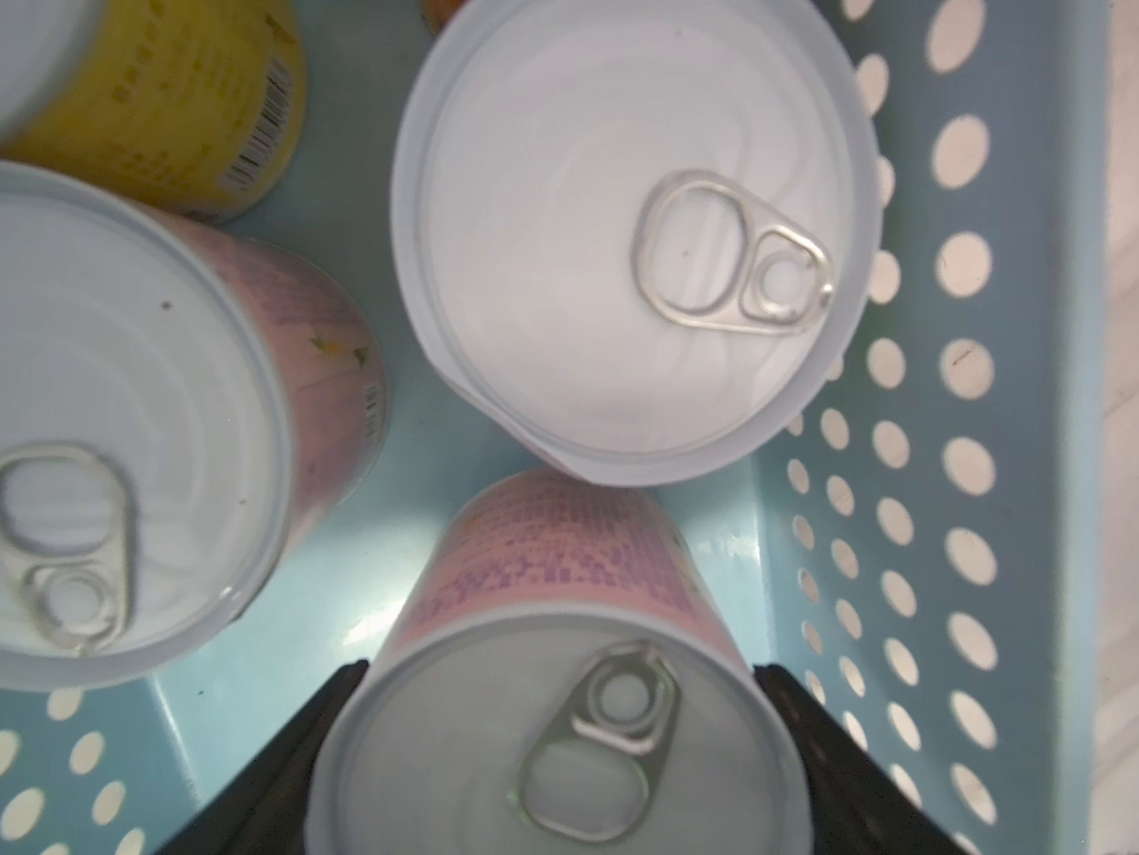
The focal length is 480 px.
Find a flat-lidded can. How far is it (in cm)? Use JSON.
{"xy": [139, 372], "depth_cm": 7.3}
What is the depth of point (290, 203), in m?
0.124
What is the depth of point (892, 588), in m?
0.100
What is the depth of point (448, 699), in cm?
6.8
